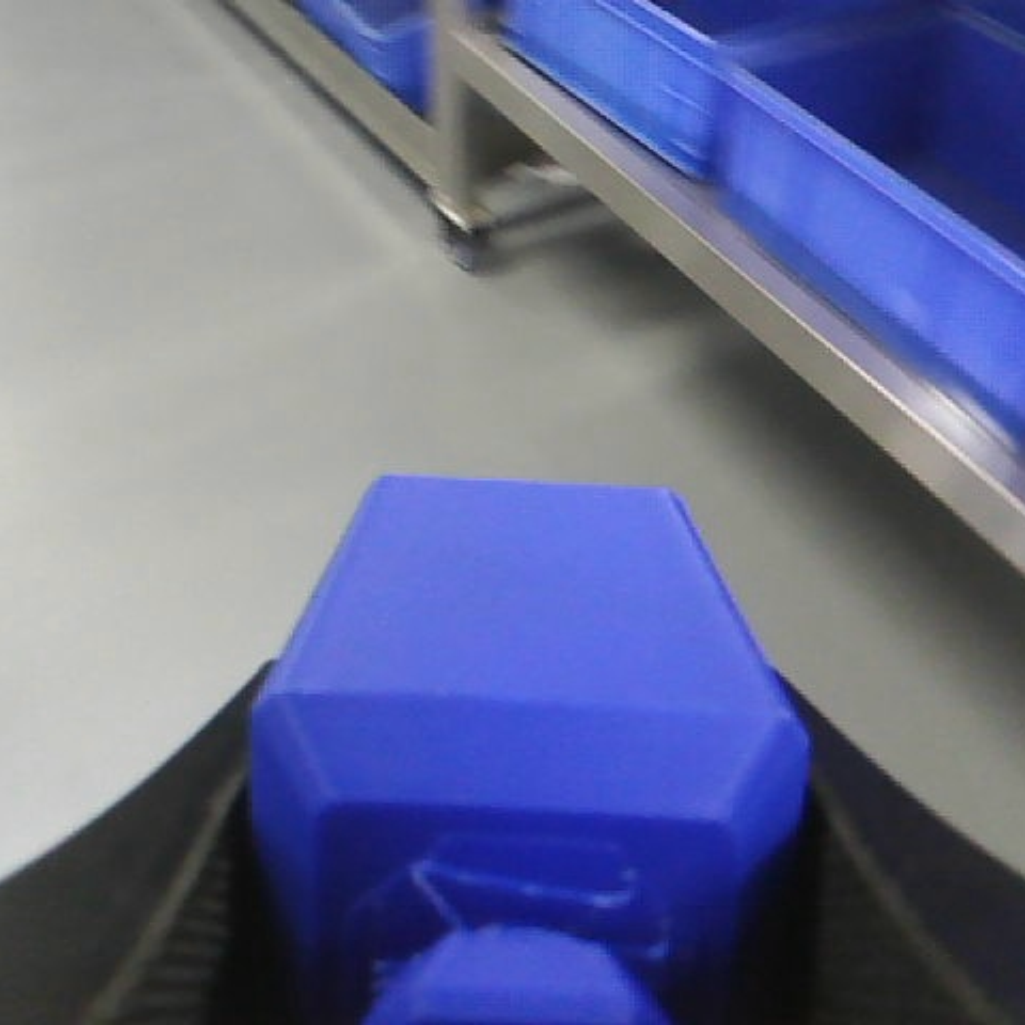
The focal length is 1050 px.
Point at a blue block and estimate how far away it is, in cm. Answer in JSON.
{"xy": [528, 720], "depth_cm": 9.0}
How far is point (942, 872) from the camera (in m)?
0.079
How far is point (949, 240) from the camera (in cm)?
92.1
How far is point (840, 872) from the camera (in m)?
0.081
